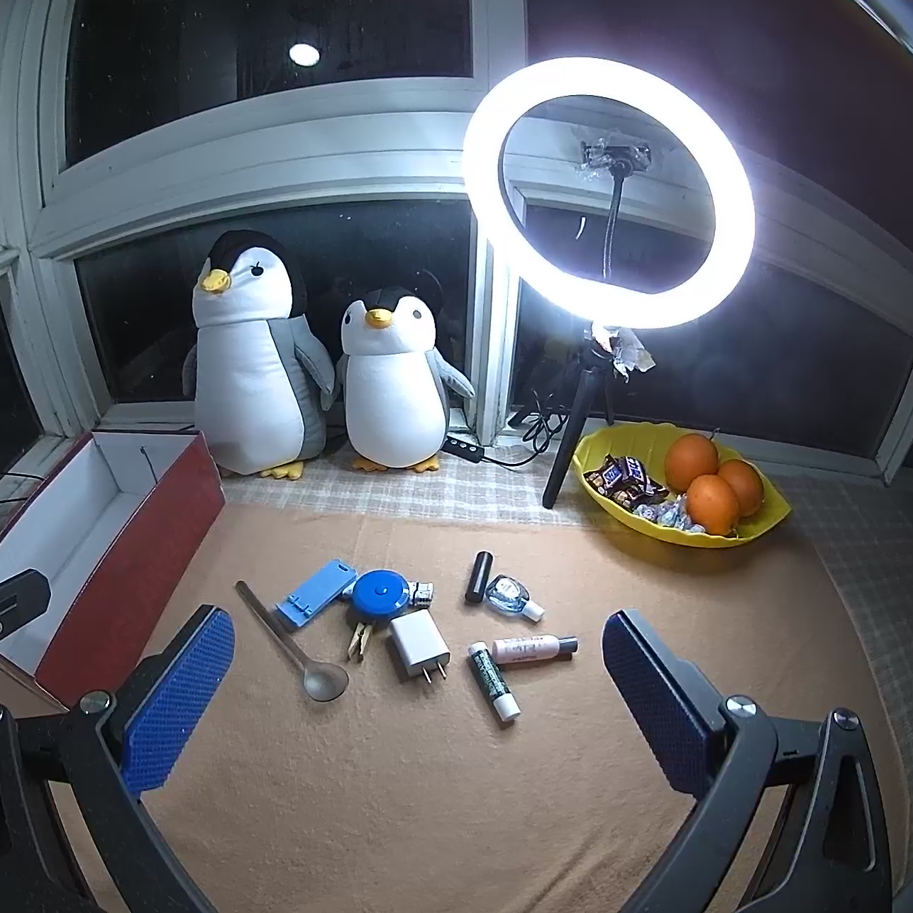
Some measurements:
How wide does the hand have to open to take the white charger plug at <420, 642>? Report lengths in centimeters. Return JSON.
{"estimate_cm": 3.6}
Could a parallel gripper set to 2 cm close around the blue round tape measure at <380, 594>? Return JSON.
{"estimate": false}
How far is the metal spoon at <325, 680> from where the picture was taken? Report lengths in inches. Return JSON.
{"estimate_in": 12.5}
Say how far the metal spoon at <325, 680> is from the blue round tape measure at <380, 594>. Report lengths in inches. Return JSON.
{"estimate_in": 3.5}
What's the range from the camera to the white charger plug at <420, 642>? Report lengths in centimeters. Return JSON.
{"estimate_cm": 33.4}
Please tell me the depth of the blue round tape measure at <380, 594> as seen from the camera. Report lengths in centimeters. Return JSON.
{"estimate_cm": 37.0}
